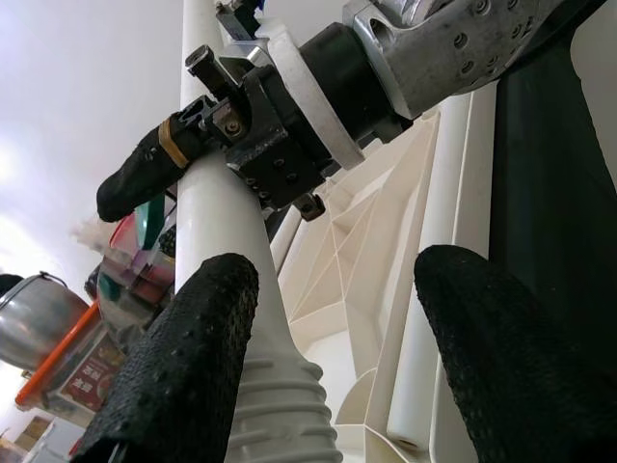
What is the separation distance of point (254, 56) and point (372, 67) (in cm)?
6.6

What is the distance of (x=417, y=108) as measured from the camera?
0.154m

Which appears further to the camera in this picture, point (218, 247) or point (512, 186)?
point (512, 186)

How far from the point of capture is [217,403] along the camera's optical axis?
0.220 ft

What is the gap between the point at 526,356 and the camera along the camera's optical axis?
2.41 inches

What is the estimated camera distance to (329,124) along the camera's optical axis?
15.1 centimetres

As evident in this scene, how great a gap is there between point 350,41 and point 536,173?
238 mm

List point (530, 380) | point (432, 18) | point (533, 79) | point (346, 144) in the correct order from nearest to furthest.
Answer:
1. point (530, 380)
2. point (432, 18)
3. point (346, 144)
4. point (533, 79)

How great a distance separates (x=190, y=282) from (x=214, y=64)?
0.104 meters

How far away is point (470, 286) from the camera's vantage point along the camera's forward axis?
79mm

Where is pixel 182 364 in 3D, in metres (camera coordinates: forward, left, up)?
(0.061, 0.021, -0.021)

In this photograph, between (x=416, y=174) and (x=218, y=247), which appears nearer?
(x=218, y=247)

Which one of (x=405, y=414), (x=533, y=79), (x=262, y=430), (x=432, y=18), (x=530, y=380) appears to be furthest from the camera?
(x=533, y=79)

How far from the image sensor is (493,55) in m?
0.146

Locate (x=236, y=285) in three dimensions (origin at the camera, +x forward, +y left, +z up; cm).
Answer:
(8.8, 1.8, -1.3)

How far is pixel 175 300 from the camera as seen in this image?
0.249ft

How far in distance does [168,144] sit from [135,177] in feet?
0.084

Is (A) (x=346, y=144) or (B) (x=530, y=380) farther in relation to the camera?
(A) (x=346, y=144)

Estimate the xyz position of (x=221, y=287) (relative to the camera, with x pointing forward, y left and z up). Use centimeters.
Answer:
(8.2, 2.0, -1.2)

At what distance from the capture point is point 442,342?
3.38 inches

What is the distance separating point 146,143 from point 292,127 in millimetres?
72

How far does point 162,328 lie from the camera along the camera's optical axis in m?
0.067

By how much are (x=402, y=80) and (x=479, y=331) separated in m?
0.104
